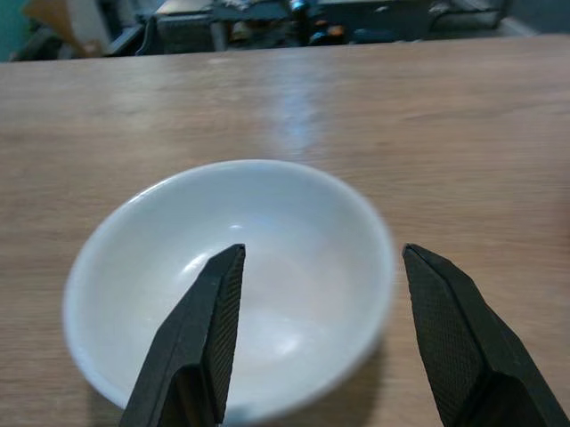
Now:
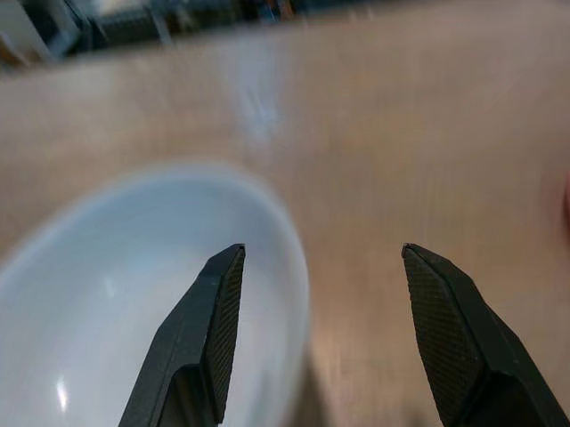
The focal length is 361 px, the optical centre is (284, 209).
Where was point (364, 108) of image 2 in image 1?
[400, 123]
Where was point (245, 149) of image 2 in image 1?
[291, 144]
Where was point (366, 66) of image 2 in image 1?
[406, 87]
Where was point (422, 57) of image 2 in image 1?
[458, 85]
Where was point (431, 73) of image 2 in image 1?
[464, 100]
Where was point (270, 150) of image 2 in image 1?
[313, 148]
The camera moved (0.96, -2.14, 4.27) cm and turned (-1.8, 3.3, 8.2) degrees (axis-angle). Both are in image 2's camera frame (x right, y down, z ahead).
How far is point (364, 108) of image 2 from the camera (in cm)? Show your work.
In image 1: (400, 123)
Lens distortion: small
Corrected for the turn = (400, 123) rotated by (1.8, -3.3, -8.2) degrees = (364, 98)
Parallax in y = 98 - 108 = -10 px
Pixels from centre = 98 - 209 = -111 px
Depth = (focal length * move down - pixels from centre * move ahead) / parallax = (361 * (-2.14) - (-111) * 4.27) / (-10) = (-772.54 - (-473.97)) / (-10) = -298.57 / (-10) = 29.9 cm
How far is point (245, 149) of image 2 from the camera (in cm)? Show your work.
In image 1: (291, 144)
Lens distortion: small
Corrected for the turn = (291, 144) rotated by (1.8, -3.3, -8.2) degrees = (260, 133)
Parallax in y = 133 - 149 = -16 px
Pixels from centre = 133 - 209 = -76 px
Depth = (focal length * move down - pixels from centre * move ahead) / parallax = (361 * (-2.14) - (-76) * 4.27) / (-16) = (-772.54 - (-324.52)) / (-16) = -448.02 / (-16) = 28.0 cm
